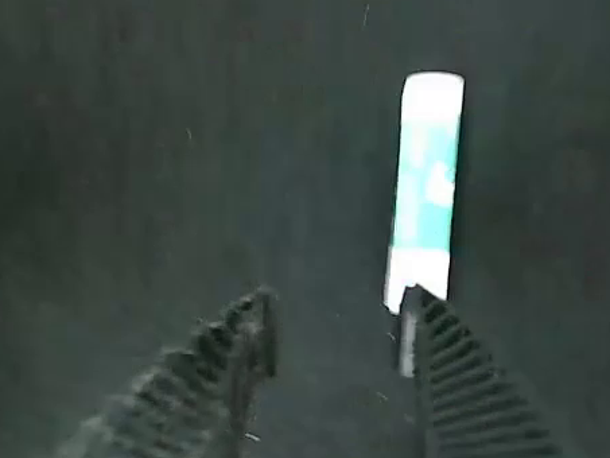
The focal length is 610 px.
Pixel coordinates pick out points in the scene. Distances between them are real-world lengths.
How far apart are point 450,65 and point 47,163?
0.142 m

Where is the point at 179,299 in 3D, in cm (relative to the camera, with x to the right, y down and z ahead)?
(-4.3, 2.4, 21.0)

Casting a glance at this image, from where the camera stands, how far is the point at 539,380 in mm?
224

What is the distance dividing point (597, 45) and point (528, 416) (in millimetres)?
175

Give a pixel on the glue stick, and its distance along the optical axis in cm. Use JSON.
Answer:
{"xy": [426, 189], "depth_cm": 20.1}

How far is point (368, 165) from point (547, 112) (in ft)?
0.225

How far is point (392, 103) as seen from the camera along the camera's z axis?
0.707 ft

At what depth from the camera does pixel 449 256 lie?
0.219 meters

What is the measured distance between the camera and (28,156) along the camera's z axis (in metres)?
0.203

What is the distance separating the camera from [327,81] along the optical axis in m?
0.213

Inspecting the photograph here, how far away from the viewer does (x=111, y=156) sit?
0.676ft

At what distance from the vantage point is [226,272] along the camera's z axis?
211 mm

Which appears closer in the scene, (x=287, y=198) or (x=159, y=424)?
(x=159, y=424)

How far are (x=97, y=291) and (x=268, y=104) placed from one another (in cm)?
8.6

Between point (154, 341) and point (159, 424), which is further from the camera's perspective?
point (154, 341)

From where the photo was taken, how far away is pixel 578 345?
0.737 ft

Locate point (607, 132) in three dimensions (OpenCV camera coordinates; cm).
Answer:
(11.1, -3.5, 22.3)

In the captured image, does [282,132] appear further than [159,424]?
Yes
